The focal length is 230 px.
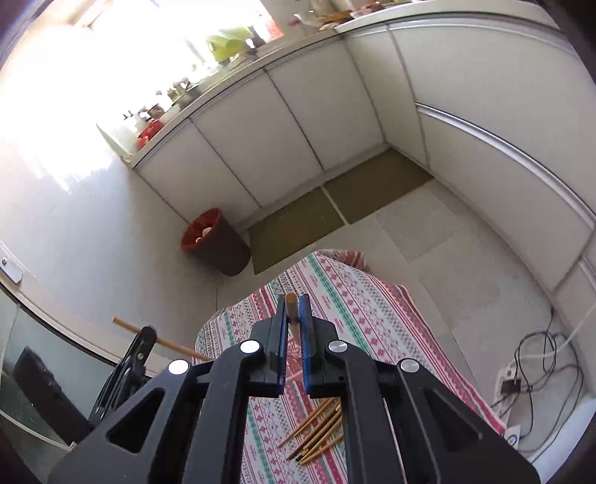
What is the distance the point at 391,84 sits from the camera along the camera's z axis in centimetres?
69.2

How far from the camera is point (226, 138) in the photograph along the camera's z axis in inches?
38.04

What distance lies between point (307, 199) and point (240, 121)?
56.6cm

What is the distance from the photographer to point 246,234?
135.1 centimetres

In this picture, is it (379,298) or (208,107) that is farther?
(208,107)

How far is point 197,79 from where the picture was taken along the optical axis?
3.750 ft

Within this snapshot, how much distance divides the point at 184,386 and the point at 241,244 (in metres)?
1.128

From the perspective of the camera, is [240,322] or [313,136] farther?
[313,136]

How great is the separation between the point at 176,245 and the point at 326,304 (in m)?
0.839

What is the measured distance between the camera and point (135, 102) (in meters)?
1.069

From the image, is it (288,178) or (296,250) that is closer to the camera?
(296,250)

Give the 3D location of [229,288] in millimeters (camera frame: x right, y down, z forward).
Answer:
(-334, 220, 1144)

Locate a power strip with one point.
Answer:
(508, 375)

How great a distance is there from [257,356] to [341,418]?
0.414 m

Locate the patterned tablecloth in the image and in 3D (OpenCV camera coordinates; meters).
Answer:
(354, 298), at (0.139, 0.120, 0.509)

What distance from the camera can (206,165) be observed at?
3.369ft

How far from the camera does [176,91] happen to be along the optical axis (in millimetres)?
1140

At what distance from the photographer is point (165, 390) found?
2.02 inches

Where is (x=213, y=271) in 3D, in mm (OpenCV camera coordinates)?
(-456, 145, 1240)
